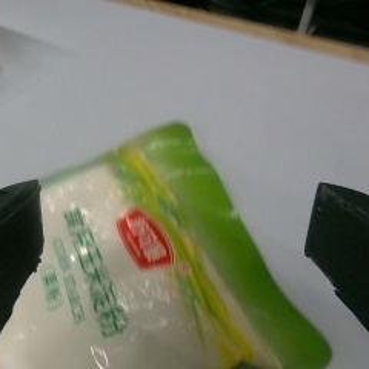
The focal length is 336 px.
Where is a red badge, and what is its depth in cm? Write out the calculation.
Location: (146, 237)
Endpoints: (127, 248), (160, 232)
Size in the image = √((160 − 127)² + (248 − 232)²) = 37 px
True size ≈ 1.8 cm
Depth = focal length × true size ÷ size in the image = 336 × 1.8 ÷ 37 = 16.3 cm
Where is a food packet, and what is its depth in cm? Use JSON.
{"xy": [138, 283], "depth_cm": 14.7}
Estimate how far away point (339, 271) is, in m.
0.082
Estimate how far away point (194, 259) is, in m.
0.159
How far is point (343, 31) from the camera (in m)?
1.515
